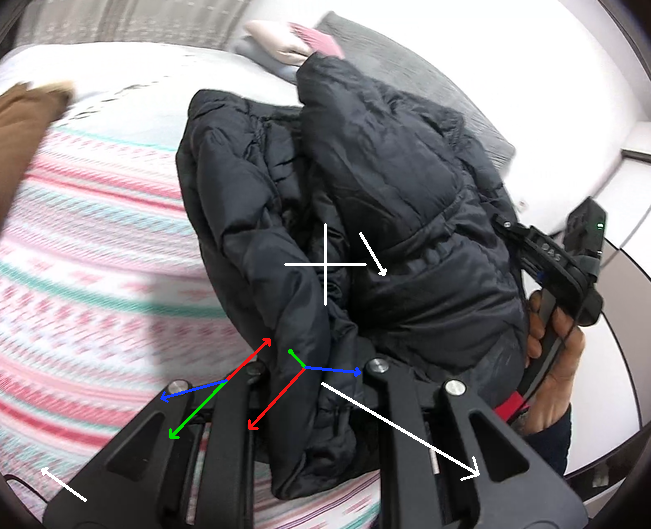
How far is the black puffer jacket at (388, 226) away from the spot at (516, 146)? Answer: 76.6 inches.
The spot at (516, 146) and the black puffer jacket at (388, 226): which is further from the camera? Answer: The spot at (516, 146).
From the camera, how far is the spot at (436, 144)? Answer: 5.3 inches.
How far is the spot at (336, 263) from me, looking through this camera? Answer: 4.4 inches.
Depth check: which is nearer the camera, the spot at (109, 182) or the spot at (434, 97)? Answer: The spot at (109, 182).
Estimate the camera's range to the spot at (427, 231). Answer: 4.6 inches.
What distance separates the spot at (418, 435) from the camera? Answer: 2.0 inches.
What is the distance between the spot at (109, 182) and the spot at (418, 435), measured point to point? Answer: 16.4 inches.
